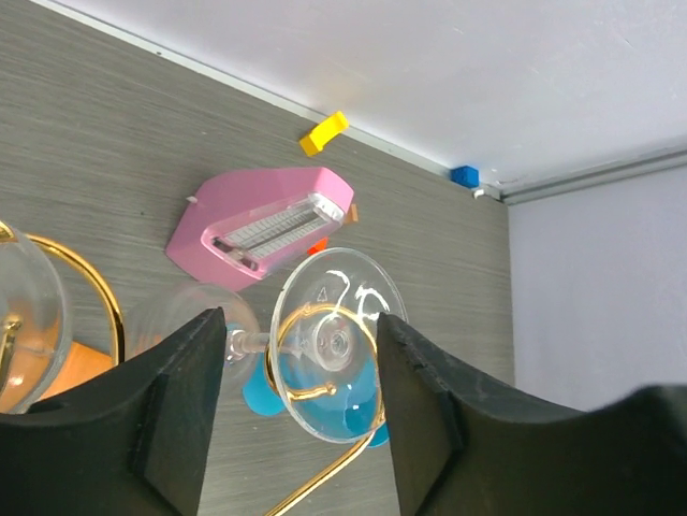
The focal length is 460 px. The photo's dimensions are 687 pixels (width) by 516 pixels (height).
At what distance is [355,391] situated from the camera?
17.3cm

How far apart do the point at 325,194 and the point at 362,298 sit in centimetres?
19.9

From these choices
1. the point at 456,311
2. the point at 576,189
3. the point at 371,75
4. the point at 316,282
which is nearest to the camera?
the point at 316,282

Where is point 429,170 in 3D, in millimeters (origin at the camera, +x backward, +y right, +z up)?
(-836, 151, 155)

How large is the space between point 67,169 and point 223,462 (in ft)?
1.103

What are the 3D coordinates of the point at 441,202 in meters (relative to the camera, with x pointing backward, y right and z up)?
(-0.826, 0.169, 0.096)

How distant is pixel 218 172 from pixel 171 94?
9.9 cm

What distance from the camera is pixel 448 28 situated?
1.646ft

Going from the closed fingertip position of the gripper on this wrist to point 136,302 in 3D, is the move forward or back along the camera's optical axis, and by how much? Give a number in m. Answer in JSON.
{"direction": "forward", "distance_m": 0.295}

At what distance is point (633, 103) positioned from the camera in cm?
65.8

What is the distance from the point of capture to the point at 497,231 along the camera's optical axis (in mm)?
943

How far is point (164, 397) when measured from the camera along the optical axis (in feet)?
0.261

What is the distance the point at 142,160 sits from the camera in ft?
1.529

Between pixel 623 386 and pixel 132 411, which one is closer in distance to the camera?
pixel 132 411

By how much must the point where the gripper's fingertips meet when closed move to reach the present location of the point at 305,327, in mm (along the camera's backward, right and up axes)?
(-15, 1, -6)

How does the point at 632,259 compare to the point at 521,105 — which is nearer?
the point at 521,105

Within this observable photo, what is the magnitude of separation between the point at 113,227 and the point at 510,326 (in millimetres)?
753

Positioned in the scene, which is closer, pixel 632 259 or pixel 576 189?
pixel 632 259

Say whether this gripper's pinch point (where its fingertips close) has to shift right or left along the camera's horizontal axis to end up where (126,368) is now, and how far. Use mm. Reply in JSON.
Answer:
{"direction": "left", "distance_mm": 29}

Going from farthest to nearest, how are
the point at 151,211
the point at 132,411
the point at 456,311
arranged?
the point at 456,311
the point at 151,211
the point at 132,411

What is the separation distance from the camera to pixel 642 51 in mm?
548

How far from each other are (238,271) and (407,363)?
38.0 centimetres

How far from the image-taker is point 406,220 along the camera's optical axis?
75.1 cm

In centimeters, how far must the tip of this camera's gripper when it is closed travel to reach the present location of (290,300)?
1.2

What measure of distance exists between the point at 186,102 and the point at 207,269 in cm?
19.6

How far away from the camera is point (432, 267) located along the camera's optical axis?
0.781 m

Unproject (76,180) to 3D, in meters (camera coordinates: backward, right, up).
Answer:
(-0.419, -0.253, 0.074)
